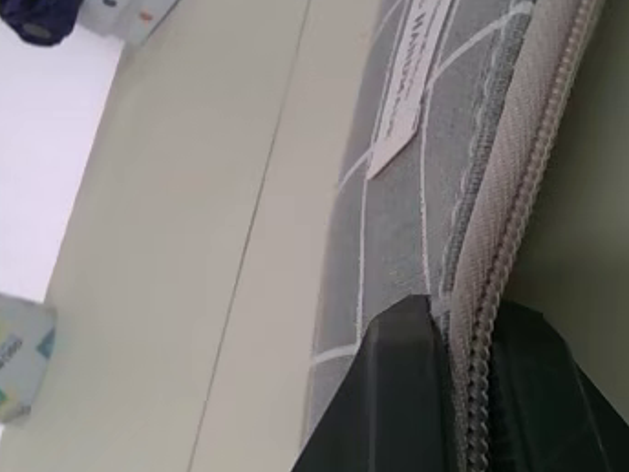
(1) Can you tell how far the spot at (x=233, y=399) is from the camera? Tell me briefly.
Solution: Somewhere near 10.6 in.
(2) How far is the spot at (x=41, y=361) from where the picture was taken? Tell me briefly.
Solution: Maybe 22.2 in.
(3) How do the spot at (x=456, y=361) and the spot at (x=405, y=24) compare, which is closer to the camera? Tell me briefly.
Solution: The spot at (x=456, y=361).
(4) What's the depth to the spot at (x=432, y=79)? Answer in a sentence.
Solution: I'd estimate 4.9 in.
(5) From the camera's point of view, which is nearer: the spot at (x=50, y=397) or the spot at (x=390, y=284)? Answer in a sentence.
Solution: The spot at (x=390, y=284) is closer.
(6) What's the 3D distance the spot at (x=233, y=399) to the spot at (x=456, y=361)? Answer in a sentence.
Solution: I'd say 8.1 in.
